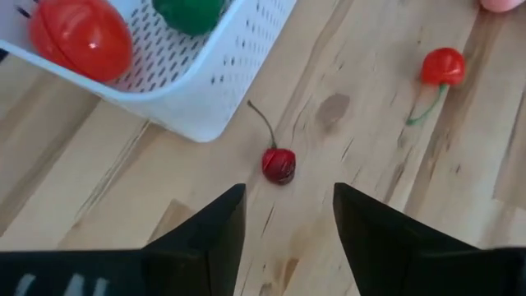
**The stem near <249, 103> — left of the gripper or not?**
Yes

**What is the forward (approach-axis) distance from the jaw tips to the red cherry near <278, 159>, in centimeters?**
Around 5.9 cm

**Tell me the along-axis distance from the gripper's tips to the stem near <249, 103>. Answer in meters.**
Around 0.096 m

